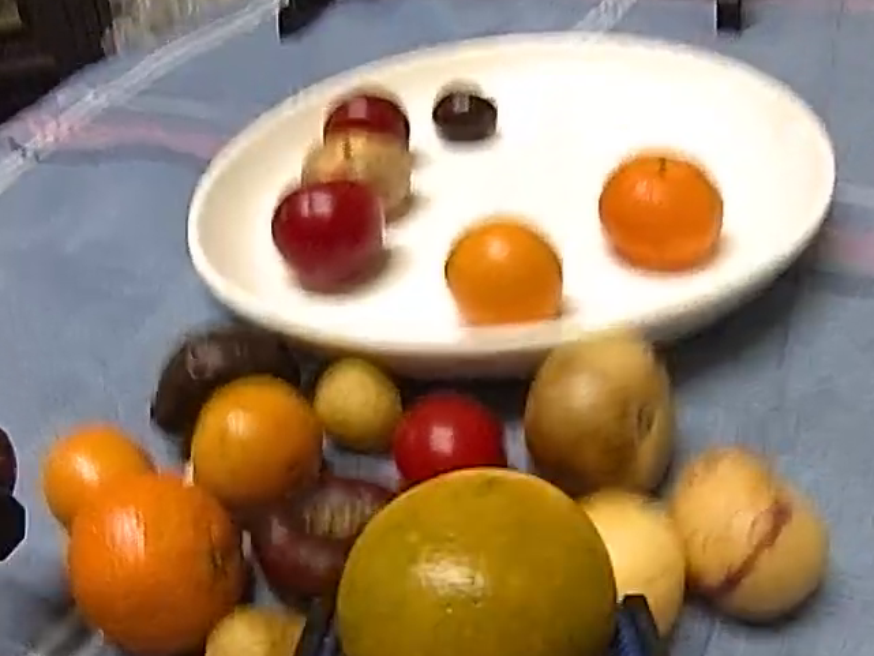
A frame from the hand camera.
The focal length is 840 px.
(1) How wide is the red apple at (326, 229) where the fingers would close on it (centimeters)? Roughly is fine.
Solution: About 4 centimeters, judging by the image.
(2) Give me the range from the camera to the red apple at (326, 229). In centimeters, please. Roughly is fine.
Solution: 29 centimeters or so.
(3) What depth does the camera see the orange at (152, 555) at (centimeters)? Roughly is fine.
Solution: 18 centimeters or so.
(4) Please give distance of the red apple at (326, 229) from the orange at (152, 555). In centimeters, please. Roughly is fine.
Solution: ~14 centimeters
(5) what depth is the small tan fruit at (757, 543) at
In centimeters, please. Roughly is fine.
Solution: Roughly 18 centimeters from the viewpoint.
